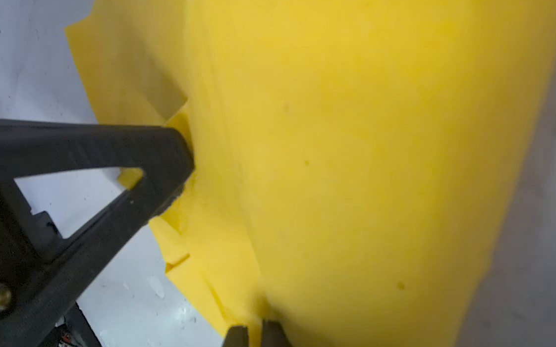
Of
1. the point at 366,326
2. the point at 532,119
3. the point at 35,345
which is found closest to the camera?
the point at 532,119

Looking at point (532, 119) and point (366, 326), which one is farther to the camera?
point (366, 326)

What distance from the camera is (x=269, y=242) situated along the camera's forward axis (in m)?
0.081

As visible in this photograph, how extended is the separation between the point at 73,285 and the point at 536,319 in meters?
0.109

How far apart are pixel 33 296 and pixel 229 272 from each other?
0.185 ft

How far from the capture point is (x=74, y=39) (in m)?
0.139

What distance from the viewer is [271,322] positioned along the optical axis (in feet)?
0.309

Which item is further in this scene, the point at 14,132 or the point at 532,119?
the point at 14,132

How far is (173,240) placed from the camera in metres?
0.129

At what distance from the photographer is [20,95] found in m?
0.296

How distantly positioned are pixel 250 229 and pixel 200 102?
3.6 centimetres

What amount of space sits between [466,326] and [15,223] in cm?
12.4

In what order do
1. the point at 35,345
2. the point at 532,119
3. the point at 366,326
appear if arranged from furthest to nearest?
the point at 35,345, the point at 366,326, the point at 532,119

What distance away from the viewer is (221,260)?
106 millimetres

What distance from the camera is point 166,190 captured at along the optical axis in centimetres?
10.3

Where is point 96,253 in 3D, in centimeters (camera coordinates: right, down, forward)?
(-5.5, 2.2, 9.8)

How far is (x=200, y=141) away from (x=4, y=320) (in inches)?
2.76

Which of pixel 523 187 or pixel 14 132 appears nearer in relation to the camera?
pixel 523 187

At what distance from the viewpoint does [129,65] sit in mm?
124

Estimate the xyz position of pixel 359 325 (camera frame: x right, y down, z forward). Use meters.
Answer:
(0.016, 0.029, 0.072)

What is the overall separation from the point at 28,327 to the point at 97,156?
0.160 feet

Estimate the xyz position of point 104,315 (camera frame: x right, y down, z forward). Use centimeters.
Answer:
(-13.0, 9.8, 24.6)

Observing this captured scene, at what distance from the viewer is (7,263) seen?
93 millimetres
